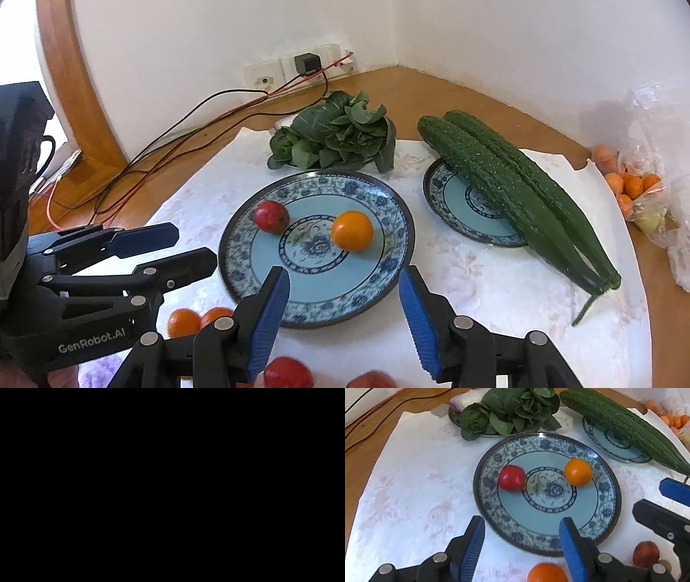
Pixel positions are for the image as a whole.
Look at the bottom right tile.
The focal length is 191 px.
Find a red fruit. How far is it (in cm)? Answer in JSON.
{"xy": [511, 478], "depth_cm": 20.2}
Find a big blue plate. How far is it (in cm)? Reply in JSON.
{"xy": [606, 509], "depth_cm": 20.6}
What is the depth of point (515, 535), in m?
0.176
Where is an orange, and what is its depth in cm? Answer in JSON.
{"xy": [578, 472], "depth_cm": 21.3}
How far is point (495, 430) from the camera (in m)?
0.266
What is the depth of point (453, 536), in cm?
18.1
